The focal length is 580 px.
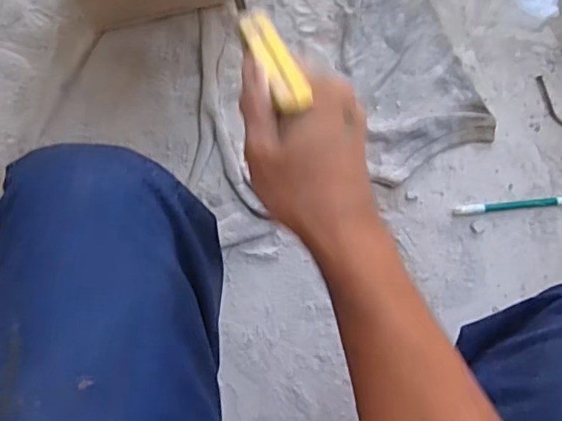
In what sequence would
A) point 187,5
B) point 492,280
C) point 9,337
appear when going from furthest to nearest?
point 492,280, point 187,5, point 9,337

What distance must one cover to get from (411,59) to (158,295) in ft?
1.41

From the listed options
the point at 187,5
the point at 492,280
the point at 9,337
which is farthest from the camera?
the point at 492,280

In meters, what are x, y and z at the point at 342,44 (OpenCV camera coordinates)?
(0.072, -0.193, 0.663)

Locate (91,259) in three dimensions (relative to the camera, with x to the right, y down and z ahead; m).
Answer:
(-0.119, 0.030, 0.376)

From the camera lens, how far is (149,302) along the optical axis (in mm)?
394

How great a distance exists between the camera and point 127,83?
0.65 m

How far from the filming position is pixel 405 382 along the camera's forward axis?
1.037ft

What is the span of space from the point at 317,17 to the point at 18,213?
0.41 metres

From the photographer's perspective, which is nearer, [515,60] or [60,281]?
[60,281]

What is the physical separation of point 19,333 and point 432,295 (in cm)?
46.2

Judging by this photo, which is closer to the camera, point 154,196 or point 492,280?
point 154,196

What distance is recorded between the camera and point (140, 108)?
0.65 metres

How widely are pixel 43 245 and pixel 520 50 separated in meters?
0.58

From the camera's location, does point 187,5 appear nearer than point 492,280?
Yes

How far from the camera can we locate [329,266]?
0.34m

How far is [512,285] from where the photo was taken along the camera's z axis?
2.269ft

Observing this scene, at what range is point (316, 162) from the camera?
0.34 metres

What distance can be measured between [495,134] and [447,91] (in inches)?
3.13

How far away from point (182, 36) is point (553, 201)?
0.48 metres

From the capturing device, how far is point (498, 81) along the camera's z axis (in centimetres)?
68.5

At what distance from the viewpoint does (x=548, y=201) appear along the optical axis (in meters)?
0.69

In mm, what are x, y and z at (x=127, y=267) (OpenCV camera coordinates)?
(-99, 36, 387)
